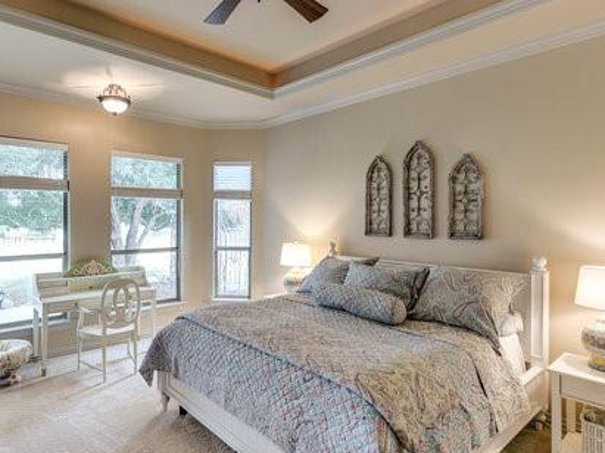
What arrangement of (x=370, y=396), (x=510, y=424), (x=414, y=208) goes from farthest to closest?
(x=414, y=208)
(x=510, y=424)
(x=370, y=396)

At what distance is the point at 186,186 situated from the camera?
16.3ft

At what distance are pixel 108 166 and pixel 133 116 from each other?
695mm

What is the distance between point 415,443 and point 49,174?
13.5 ft

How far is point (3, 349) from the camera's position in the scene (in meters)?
3.13

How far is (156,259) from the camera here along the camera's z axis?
16.0 ft

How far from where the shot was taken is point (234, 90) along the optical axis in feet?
12.6

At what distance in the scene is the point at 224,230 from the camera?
5250 mm

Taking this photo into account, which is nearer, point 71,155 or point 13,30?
point 13,30

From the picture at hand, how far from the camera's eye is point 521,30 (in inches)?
115

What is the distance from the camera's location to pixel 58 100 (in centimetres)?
390

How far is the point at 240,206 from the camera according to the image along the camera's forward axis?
17.2 ft

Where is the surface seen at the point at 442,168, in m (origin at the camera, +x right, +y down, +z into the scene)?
(1.20, -0.51, 3.64)

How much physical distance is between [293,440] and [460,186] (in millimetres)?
2550

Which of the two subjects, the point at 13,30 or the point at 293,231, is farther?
the point at 293,231

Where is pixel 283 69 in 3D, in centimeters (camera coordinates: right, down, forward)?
(-23, -164, 412)

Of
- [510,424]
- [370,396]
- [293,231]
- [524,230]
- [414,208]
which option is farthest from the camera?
[293,231]

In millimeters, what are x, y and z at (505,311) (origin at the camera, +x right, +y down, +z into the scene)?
(1346, 575, 2827)

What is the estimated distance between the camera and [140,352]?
4113mm

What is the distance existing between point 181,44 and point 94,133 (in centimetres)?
161

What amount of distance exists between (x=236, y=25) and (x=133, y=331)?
9.38 feet

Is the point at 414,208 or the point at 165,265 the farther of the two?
the point at 165,265

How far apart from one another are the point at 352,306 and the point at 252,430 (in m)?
1.19
